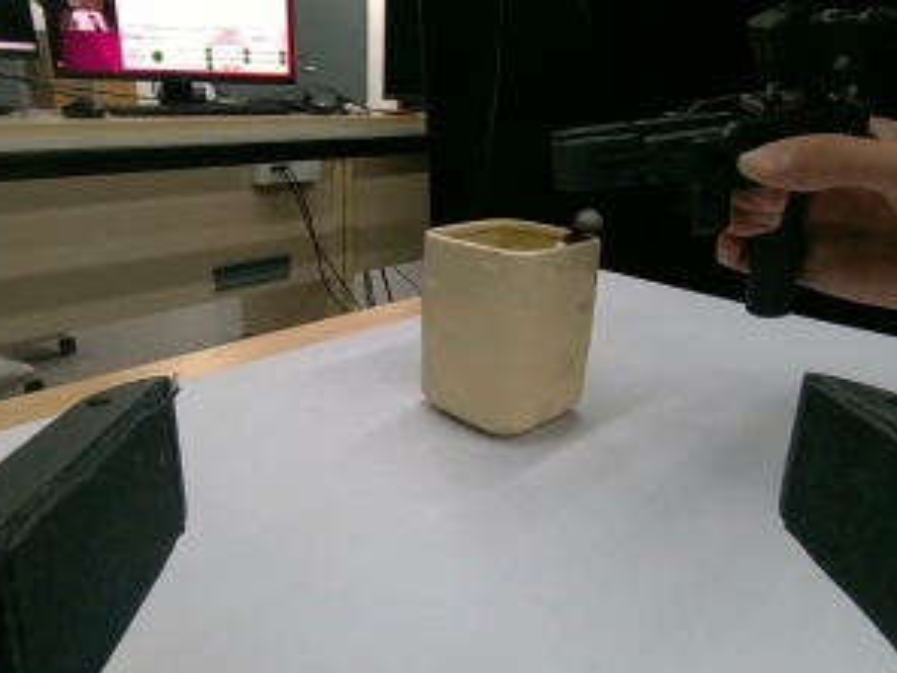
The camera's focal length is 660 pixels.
Question: Mirror this picture across its horizontal midline: is the monitor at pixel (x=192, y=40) now right or left of centre?
Answer: left

Question: If you spun the picture half a turn, which of the cream square cup or the monitor would sit higher in the frame?
Answer: the cream square cup

Question: If the robot grabbed the cream square cup when it meant to grab the monitor, did it err to the right or left?
Answer: right

Question: To make the monitor as far from the camera as the cream square cup, which way would the monitor need to move, away from the camera or toward the camera?
Answer: toward the camera

Question: Would it be correct to say the cream square cup sits farther from the lens than the monitor?
Answer: no

